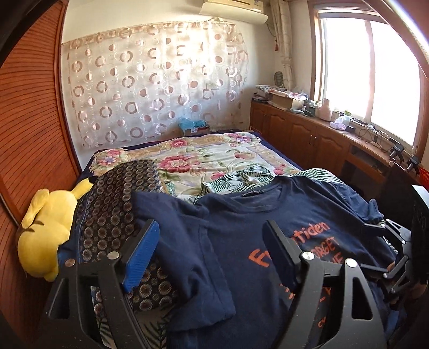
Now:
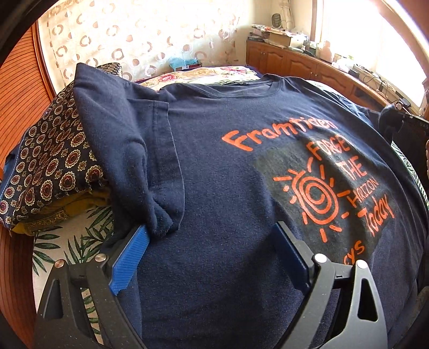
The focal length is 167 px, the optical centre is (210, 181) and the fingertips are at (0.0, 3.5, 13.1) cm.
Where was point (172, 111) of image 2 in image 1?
[209, 227]
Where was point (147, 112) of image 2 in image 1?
[194, 229]
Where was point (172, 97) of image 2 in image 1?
[206, 211]
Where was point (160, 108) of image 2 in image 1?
[202, 226]
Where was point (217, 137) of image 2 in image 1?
[245, 256]
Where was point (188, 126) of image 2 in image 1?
[224, 244]
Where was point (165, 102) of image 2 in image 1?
[205, 221]
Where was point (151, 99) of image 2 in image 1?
[193, 215]
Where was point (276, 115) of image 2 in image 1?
[284, 230]
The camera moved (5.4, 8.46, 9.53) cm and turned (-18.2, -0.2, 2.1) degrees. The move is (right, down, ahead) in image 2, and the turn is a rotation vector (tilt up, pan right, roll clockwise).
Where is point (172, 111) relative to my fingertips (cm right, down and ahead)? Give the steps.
Match in image 1: (209, 227)
Lens distortion: too large to triangulate
Estimated depth ≈ 21.2 cm
Right of the camera ≈ -5.3 cm
Down from the camera ≈ -9.7 cm
From the fingertips = (right, down, depth) - fingertips = (-5.3, -9.7, 21.2) - (0.0, 3.5, 13.1) = (-5.3, -13.2, 8.1) cm
Between the fingers? no
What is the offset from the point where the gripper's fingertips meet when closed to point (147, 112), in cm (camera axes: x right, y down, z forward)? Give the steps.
Match in image 1: (194, 229)
Lens distortion: too large to triangulate
Estimated depth ≈ 19.1 cm
Right of the camera ≈ -8.2 cm
Down from the camera ≈ -8.8 cm
From the fingertips = (right, down, depth) - fingertips = (-8.2, -8.8, 19.1) - (0.0, 3.5, 13.1) = (-8.2, -12.3, 6.0) cm
Between the fingers? no
